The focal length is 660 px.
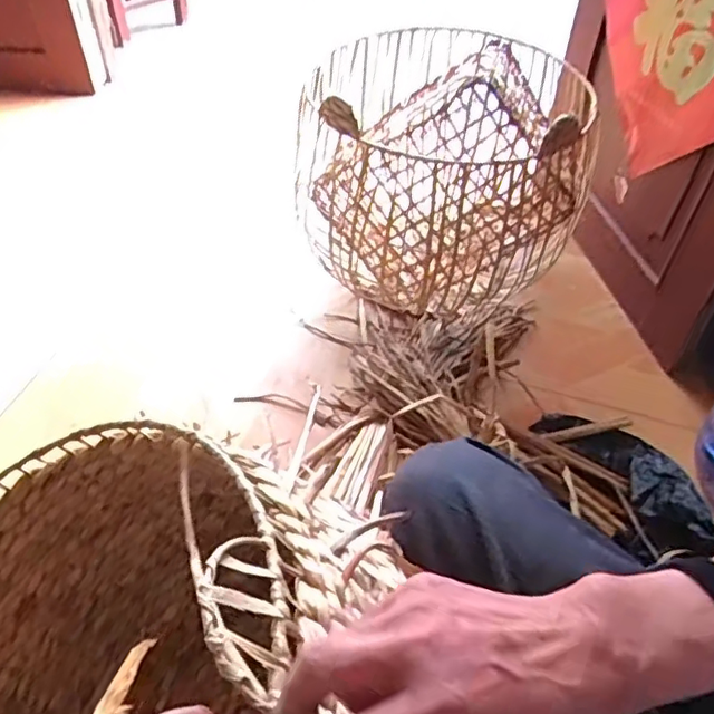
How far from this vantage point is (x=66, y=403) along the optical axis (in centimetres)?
107.7

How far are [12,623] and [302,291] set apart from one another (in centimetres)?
75.3

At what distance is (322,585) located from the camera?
1.290 ft

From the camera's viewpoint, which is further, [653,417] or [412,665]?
[653,417]

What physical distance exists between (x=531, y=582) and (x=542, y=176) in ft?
2.399

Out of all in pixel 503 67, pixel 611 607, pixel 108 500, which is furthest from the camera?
pixel 503 67

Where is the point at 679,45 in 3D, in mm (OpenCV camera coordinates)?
(497, -480, 1018)

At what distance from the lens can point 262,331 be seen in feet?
4.022

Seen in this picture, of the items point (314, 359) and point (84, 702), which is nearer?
point (84, 702)

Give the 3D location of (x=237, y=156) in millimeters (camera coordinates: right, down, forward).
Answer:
(-220, -367, 1213)

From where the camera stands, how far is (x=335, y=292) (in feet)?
4.160

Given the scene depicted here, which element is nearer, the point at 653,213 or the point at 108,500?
the point at 108,500

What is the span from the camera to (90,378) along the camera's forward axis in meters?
1.099

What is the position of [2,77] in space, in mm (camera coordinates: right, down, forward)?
(-993, -783, 1853)

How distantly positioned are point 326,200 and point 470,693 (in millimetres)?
981

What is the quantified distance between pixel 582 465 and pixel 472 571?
0.631 m

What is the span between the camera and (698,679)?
312 mm

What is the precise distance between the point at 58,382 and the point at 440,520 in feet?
2.632

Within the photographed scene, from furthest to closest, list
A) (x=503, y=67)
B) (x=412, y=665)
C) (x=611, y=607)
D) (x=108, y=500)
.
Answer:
1. (x=503, y=67)
2. (x=108, y=500)
3. (x=611, y=607)
4. (x=412, y=665)

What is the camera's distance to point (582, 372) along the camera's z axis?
1217 mm

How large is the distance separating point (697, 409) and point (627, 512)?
29.7cm

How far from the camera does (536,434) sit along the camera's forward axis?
1.082 m

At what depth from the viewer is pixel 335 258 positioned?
1.225 metres
